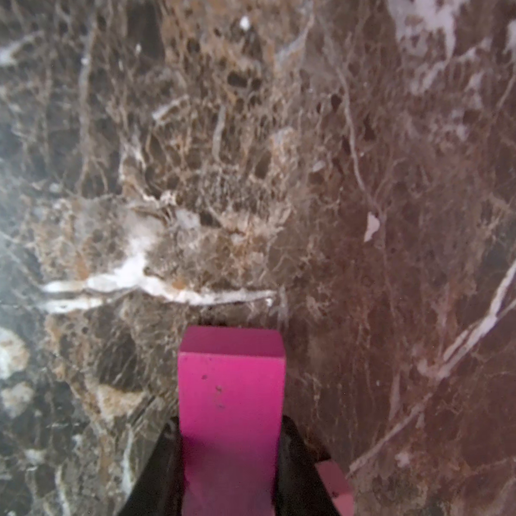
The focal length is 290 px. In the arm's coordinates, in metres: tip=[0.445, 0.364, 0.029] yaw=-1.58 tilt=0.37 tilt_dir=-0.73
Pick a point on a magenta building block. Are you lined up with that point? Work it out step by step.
Magenta building block: at (231, 392)
Going straight down, the gripper lands at: (227, 430)
Gap right in the picture: about -0.002 m
Gap up in the picture: about 0.020 m
Picture right, in the arm's axes = (cos(yaw), sin(yaw)) = (cos(-1.58), sin(-1.58)) = (-0.009, -1.000)
Picture up, in the arm's axes = (-sin(yaw), cos(yaw)) = (1.000, -0.009)
Move = gap right * picture right + gap up * picture up = -0.002 * (-0.009, -1.000) + 0.020 * (1.000, -0.009) = (0.020, 0.002) m
Goal = tip + move = (0.445, 0.364) + (0.020, 0.002) = (0.465, 0.366) m
Distance to move = sqrt(0.020^2 + 0.002^2) = 0.02010 m
Lined up (within 0.02 m)? 0.02010 >= 0.02, so no
